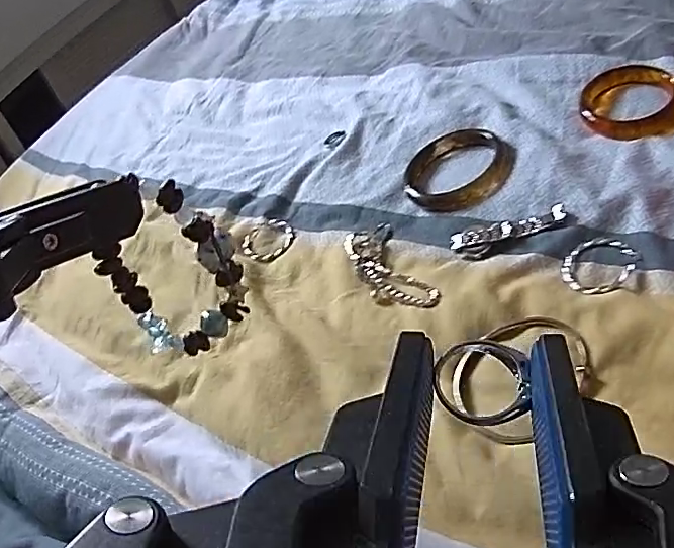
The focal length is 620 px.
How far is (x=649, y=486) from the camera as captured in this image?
0.236 ft

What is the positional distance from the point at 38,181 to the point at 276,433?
643 mm

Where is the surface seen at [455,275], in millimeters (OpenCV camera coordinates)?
(70, 1, 364)

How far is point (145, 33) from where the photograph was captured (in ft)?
5.38

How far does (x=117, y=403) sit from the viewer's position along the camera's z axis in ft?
1.40

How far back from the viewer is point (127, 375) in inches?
17.72

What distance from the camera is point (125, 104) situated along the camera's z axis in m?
0.84

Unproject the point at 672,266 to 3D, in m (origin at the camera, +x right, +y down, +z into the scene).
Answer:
(0.174, -0.001, 0.293)

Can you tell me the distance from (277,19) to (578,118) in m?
0.58

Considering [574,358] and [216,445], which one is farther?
[216,445]

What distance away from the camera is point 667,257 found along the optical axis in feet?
0.98

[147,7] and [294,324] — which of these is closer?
[294,324]

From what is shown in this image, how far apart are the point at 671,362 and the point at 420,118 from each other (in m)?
0.30

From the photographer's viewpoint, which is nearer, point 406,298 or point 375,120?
point 406,298

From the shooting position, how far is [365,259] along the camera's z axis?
0.41 m

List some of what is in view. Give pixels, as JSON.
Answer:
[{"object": "thin silver ring-shaped bangle", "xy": [480, 386]}]

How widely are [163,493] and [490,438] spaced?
19.7 cm

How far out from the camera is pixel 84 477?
36.2cm
